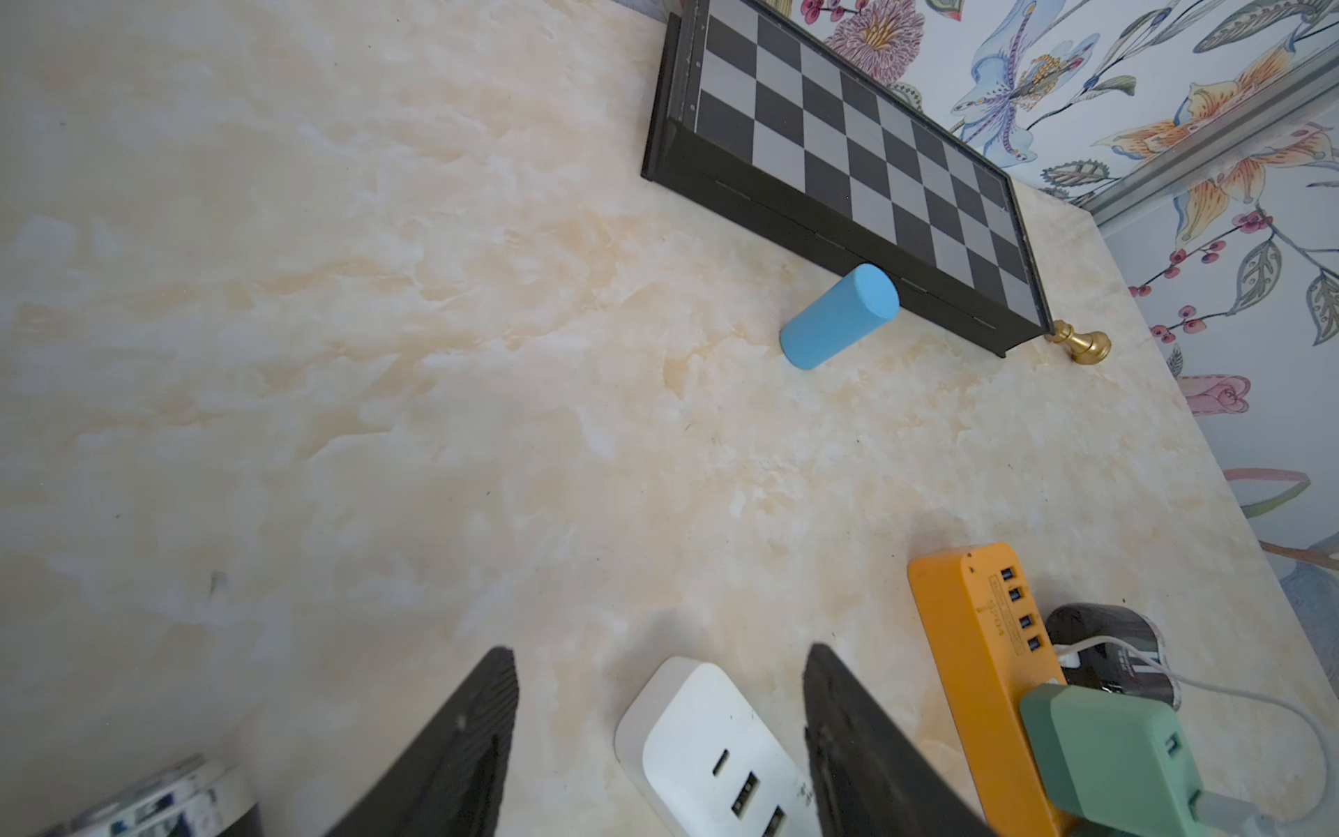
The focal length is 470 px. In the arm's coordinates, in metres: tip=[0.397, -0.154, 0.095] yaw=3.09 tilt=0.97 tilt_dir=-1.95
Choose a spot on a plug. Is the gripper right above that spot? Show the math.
Plug: pixel (704, 759)
Spot straight below the gripper: (560, 660)
Gap right in the picture ≈ 0.043 m
Gap up in the picture ≈ -0.028 m
Picture right, in the arm's axes = (cos(yaw), sin(yaw)) = (cos(3.09), sin(3.09)) = (-0.999, 0.052)
Picture up, in the arm's axes = (-sin(yaw), cos(yaw)) = (-0.052, -0.999)
Move = gap right * picture right + gap up * picture up = 0.043 * (-0.999, 0.052) + (-0.028) * (-0.052, -0.999) = (-0.042, 0.030) m
Goal = tip + move = (0.397, -0.154) + (-0.042, 0.030) = (0.355, -0.124) m
Distance to move = sqrt((-0.042)^2 + 0.030^2) = 0.052 m
Lined up (within 0.02 m)? 0.052 >= 0.02, so no
